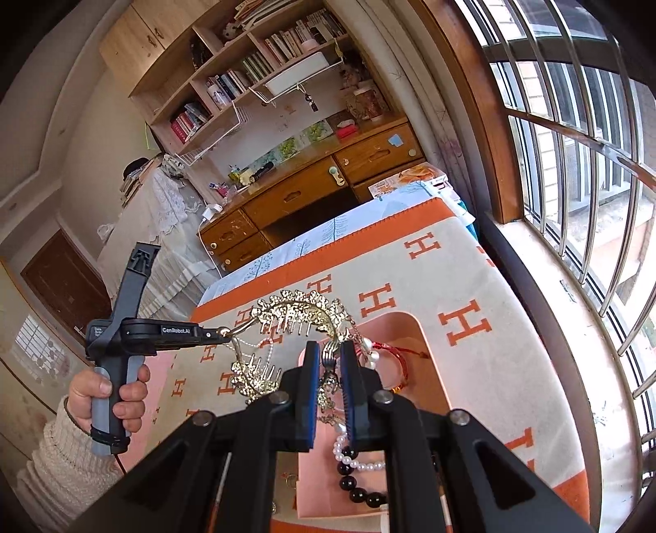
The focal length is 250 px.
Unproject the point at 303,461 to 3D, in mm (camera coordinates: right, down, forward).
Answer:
(-21, 150, 170)

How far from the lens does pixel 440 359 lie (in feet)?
0.719

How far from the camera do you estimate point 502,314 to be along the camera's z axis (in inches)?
8.25

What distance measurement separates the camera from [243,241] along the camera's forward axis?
1.231 metres

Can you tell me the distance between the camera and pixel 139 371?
0.608ft

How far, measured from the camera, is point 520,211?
67.9 centimetres

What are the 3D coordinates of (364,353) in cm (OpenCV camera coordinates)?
(1.9, 3.9, 13.3)

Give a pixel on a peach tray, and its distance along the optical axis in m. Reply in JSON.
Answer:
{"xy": [410, 328], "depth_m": 0.239}

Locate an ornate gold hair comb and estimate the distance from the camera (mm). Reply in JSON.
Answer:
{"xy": [299, 311], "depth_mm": 144}

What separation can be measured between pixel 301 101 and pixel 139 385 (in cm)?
152.2

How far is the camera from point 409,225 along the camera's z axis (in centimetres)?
39.6

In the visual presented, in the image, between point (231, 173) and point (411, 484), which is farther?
point (231, 173)

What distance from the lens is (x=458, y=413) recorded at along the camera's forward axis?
0.219 feet

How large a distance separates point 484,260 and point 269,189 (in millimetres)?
979

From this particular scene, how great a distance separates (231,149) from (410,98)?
3.858ft

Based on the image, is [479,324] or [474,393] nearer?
[474,393]

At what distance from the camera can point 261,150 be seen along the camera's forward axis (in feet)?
4.575

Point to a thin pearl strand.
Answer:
(245, 344)

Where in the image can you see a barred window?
(574, 143)

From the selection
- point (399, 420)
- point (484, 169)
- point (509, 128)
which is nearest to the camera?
point (399, 420)

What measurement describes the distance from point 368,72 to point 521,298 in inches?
49.52
